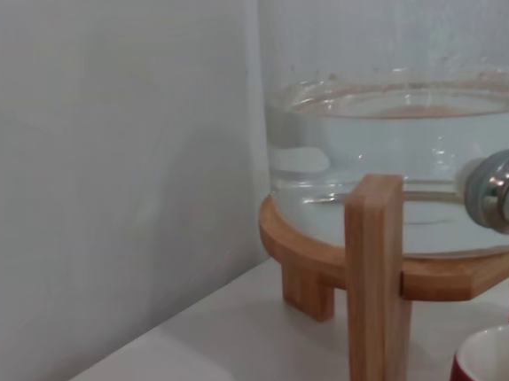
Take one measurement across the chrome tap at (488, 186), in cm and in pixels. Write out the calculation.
True span ≈ 2.7 cm
Edge pixels: (488, 156), (488, 228)
Apparent span = 228 - 156 = 72 px
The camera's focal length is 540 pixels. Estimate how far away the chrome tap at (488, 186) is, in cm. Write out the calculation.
Distance from the camera = focal length × true span / apparent span = 540 × 2.7 / 72 = 20.2 cm
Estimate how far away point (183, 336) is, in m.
0.362
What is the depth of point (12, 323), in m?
0.307
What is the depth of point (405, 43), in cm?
23.5
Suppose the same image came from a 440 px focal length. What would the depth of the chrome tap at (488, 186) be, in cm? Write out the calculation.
Distance from the camera = focal length × true span / apparent span = 440 × 2.7 / 72 = 16.5 cm
